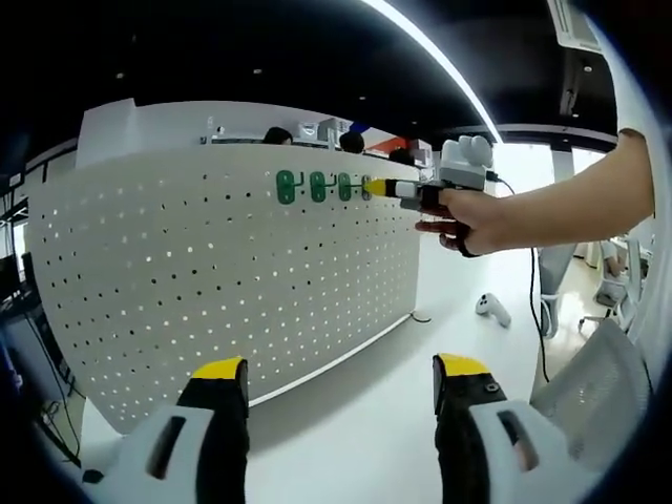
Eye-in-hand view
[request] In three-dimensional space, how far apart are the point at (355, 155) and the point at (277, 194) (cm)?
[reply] 15.7cm.
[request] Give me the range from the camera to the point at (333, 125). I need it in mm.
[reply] 2661mm.
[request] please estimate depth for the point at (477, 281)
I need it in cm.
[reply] 72.7cm.
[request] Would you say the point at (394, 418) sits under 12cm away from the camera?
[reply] No.
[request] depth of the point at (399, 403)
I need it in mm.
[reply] 282mm.
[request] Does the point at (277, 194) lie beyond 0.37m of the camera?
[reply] No.
